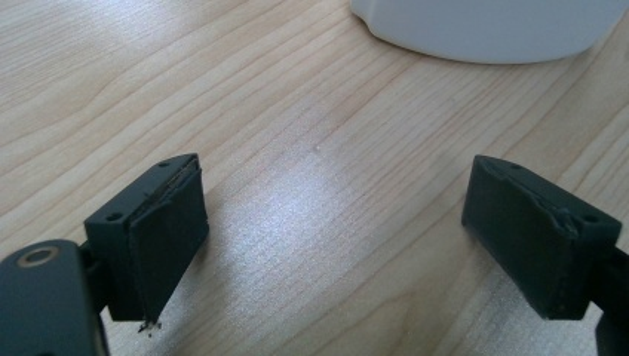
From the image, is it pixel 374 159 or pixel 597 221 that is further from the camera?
pixel 374 159

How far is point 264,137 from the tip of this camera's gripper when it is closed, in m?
0.032

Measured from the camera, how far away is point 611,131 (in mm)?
118

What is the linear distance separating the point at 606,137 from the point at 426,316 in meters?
0.096

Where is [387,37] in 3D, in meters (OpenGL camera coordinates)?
(0.030, 0.058, -0.133)

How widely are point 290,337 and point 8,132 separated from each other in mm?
121

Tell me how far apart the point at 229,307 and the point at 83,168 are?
0.069 meters

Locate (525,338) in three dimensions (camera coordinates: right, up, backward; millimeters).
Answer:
(59, -45, -89)

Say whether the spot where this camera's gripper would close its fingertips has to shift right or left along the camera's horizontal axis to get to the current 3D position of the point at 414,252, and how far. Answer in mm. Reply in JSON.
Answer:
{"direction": "right", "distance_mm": 21}

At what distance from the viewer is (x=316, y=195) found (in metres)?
0.106

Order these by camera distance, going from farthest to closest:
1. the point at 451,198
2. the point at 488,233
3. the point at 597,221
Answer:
the point at 451,198 → the point at 488,233 → the point at 597,221

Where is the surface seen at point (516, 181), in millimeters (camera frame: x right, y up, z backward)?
(47, -1, -75)

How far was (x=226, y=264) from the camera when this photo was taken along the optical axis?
9.6cm

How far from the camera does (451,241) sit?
0.101m

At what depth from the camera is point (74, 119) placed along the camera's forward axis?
0.116 metres

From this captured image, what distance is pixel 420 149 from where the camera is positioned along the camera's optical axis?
114 millimetres

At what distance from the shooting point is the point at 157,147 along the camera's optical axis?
0.112 m

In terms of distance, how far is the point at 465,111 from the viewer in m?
0.121

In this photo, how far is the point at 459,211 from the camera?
105 mm

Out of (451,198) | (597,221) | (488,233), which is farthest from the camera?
(451,198)

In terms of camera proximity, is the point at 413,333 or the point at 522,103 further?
the point at 522,103

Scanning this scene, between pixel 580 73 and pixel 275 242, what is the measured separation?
0.138 meters

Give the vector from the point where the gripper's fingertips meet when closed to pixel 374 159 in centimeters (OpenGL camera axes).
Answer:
(1.1, 0.8, 0.0)

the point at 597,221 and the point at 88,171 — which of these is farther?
the point at 88,171

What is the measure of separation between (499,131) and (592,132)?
35 mm

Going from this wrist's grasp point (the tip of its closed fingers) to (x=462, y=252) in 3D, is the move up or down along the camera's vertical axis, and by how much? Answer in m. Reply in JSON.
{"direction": "down", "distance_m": 0.021}
